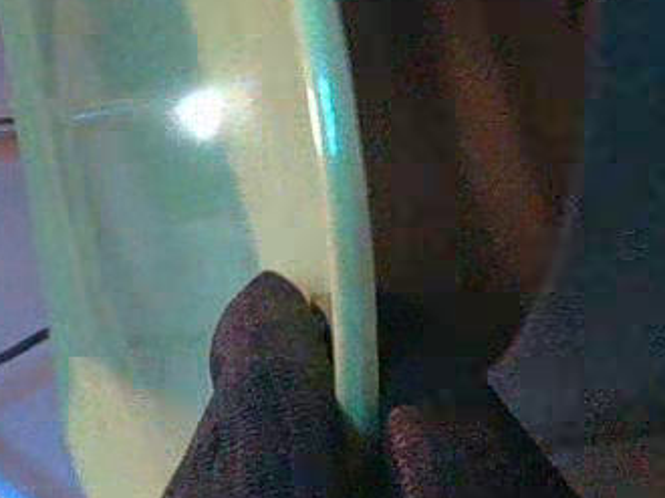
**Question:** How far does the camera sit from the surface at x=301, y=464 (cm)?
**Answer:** 6.7cm.

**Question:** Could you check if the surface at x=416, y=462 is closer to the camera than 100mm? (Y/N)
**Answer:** Y.

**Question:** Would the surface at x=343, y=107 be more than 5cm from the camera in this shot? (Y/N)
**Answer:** Y.

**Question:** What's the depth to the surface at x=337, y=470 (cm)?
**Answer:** 6.8cm.

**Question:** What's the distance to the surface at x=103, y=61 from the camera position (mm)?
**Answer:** 187mm.

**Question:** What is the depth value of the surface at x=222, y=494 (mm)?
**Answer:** 64mm.

